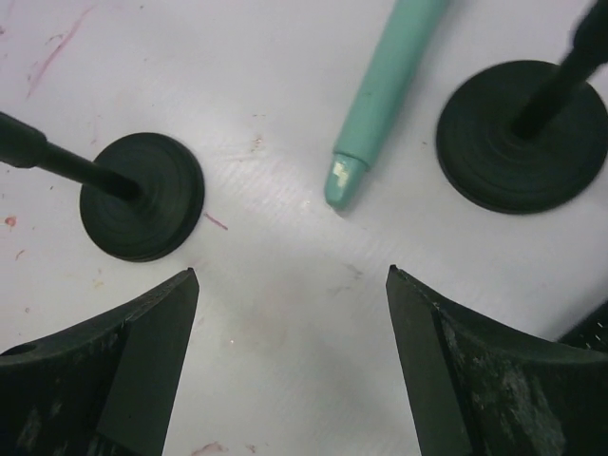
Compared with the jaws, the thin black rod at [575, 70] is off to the right.
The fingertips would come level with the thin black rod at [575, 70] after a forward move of 88 millimeters.
